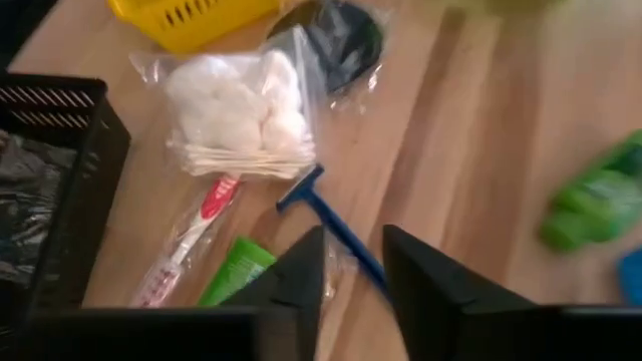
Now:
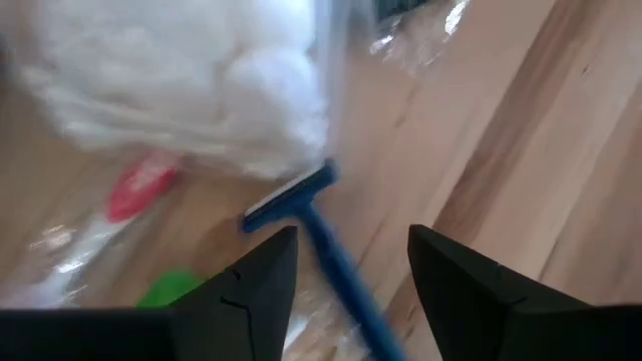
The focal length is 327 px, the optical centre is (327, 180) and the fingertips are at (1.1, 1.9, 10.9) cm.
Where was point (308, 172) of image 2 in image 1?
[309, 172]
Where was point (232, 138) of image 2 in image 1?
[269, 159]
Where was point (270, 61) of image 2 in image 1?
[282, 116]
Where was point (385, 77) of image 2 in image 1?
[341, 119]
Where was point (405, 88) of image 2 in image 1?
[353, 124]
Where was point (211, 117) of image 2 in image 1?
[259, 148]
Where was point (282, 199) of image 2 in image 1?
[296, 189]
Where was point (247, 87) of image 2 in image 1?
[274, 131]
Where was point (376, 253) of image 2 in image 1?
[355, 213]
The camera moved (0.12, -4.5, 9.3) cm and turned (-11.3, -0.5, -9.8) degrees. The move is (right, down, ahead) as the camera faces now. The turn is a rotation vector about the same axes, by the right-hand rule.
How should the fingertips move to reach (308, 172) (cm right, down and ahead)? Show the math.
Same point in image 1: (309, 172)
Lens distortion: small
Corrected for the turn = (309, 172) rotated by (11.3, 0.5, 9.8) degrees = (319, 104)
Shift in y = 104 - 172 = -68 px
Pixels from centre = 104 - 180 = -76 px
Depth = (focal length * move down - pixels from centre * move ahead) / shift = (327 * (-4.5) - (-76) * 9.3) / (-68) = (-1471.5 - (-706.8)) / (-68) = -764.7 / (-68) = 11.2 cm
Right of the camera = (x - centre x) * depth / focal length = (308 - 327) * 11.2 / 327 = -0.7 cm
Down from the camera = (y - centre y) * depth / focal length = (172 - 180) * 11.2 / 327 = -0.3 cm
Offset = (right, down, depth) - fingertips = (-0.7, -0.3, 11.2) - (1.1, 1.9, 10.9) = (-1.8, -2.2, 0.3) cm
Between the fingers? no
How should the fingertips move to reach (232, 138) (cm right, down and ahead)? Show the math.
Same point in image 1: (269, 159)
Lens distortion: small
Corrected for the turn = (269, 159) rotated by (11.3, 0.5, 9.8) degrees = (280, 83)
Shift in y = 83 - 138 = -55 px
Pixels from centre = 83 - 180 = -97 px
Depth = (focal length * move down - pixels from centre * move ahead) / shift = (327 * (-4.5) - (-97) * 9.3) / (-55) = (-1471.5 - (-902.1)) / (-55) = -569.4 / (-55) = 10.4 cm
Right of the camera = (x - centre x) * depth / focal length = (232 - 327) * 10.4 / 327 = -3.0 cm
Down from the camera = (y - centre y) * depth / focal length = (138 - 180) * 10.4 / 327 = -1.3 cm
Offset = (right, down, depth) - fingertips = (-3.0, -1.3, 10.4) - (1.1, 1.9, 10.9) = (-4.1, -3.2, -0.5) cm
Between the fingers? no
